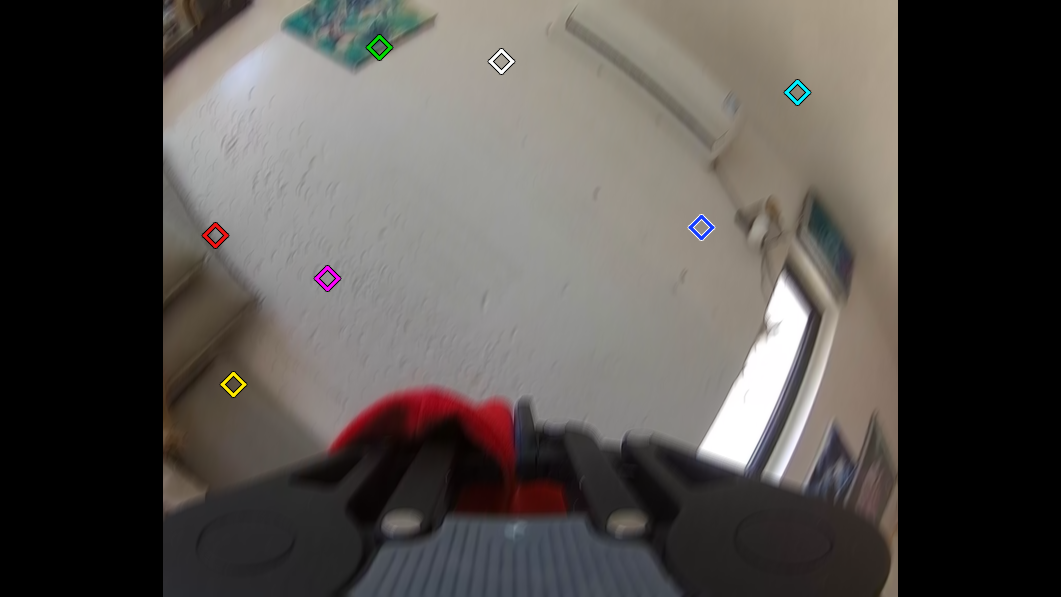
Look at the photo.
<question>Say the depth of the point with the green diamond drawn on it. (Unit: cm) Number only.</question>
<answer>106.7</answer>
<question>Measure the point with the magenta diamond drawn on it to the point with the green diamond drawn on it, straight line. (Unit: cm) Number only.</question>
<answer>86.0</answer>
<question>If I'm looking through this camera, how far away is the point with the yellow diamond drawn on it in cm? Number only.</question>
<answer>66.3</answer>
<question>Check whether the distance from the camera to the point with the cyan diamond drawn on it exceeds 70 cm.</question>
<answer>Yes</answer>
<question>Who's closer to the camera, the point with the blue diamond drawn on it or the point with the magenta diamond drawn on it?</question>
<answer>point with the magenta diamond drawn on it</answer>
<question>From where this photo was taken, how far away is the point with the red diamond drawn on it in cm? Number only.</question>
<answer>79.5</answer>
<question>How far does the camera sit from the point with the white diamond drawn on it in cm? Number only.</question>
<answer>119.7</answer>
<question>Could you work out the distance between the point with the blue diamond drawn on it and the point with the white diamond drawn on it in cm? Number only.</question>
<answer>93.4</answer>
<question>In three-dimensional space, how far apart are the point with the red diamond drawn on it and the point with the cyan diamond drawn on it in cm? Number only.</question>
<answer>232.7</answer>
